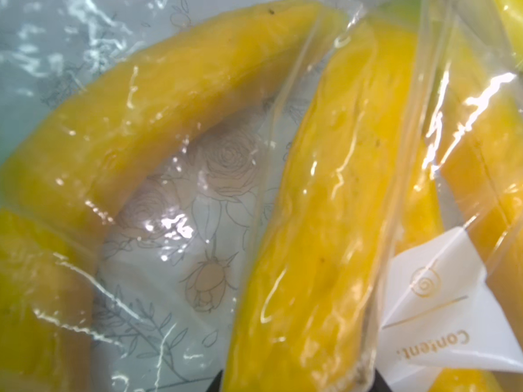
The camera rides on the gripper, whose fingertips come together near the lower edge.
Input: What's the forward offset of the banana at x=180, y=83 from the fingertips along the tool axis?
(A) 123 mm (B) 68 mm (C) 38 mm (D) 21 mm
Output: B
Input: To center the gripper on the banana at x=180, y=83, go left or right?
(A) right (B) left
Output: B
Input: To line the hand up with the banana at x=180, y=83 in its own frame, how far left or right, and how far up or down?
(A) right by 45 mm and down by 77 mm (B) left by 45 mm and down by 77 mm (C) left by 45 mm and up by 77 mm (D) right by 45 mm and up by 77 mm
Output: C
